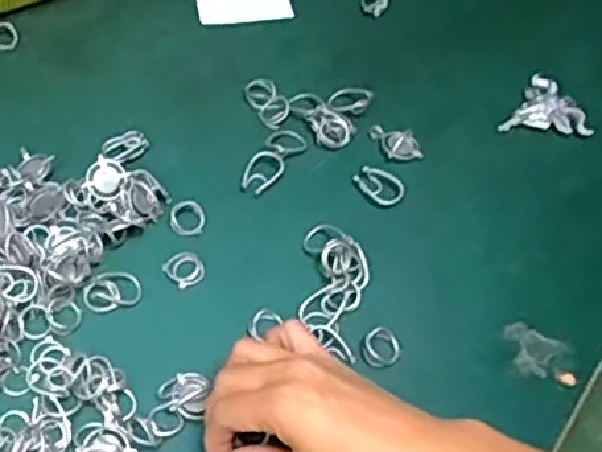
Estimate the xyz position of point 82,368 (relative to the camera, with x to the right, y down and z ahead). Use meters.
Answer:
(-0.124, 0.081, 0.428)

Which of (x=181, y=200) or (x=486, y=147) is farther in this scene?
(x=486, y=147)

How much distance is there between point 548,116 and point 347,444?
0.328m

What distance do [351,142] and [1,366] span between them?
28.2 centimetres

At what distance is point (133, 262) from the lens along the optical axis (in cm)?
48.7

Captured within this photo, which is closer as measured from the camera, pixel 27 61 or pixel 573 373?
pixel 573 373

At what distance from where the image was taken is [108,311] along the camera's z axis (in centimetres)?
46.3

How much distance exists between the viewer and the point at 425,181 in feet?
1.800

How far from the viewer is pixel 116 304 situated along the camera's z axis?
466 millimetres

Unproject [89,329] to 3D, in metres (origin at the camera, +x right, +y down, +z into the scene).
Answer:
(-0.127, 0.062, 0.452)

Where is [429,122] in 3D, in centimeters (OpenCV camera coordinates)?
(8.8, -7.2, 57.8)

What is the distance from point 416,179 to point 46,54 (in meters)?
0.294

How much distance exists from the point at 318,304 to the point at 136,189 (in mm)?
138

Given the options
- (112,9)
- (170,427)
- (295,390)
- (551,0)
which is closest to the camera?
(295,390)

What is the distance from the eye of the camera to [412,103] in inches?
23.02

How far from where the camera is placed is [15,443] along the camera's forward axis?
1.318ft

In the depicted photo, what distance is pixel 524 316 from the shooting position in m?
0.503

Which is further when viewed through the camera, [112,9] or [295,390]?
[112,9]

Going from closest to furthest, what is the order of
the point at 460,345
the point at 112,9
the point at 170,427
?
the point at 170,427 < the point at 460,345 < the point at 112,9

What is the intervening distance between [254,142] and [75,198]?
13.3 centimetres

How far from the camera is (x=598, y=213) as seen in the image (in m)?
0.571

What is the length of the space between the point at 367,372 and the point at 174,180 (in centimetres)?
18.3

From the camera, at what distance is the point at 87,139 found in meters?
0.550
